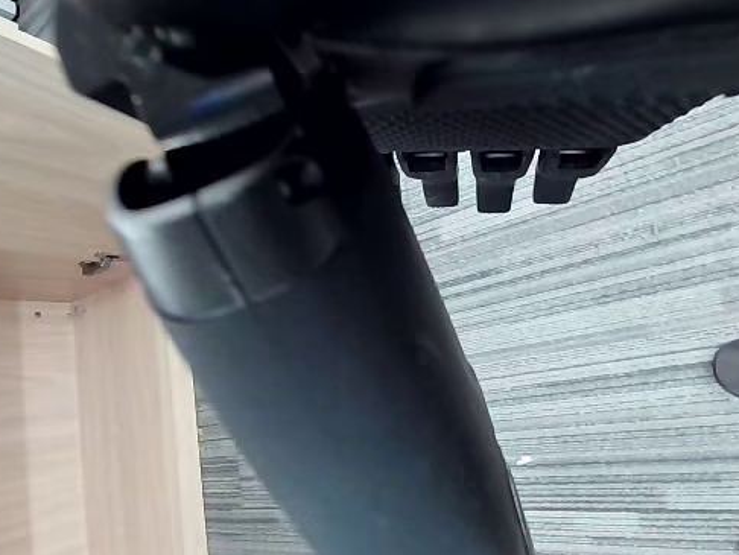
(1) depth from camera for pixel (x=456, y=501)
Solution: about 0.060 meters
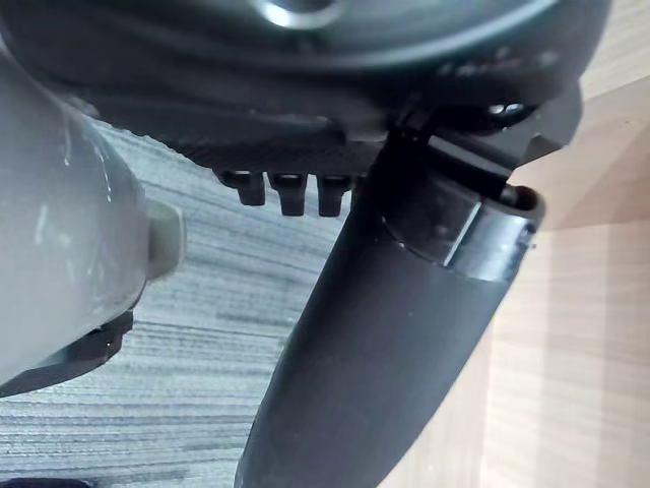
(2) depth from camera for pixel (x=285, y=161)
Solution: about 0.077 meters
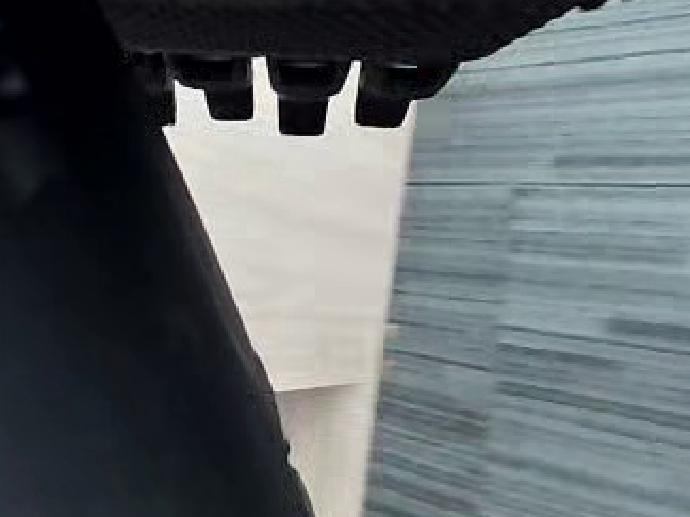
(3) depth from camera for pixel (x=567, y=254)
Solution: about 0.630 meters
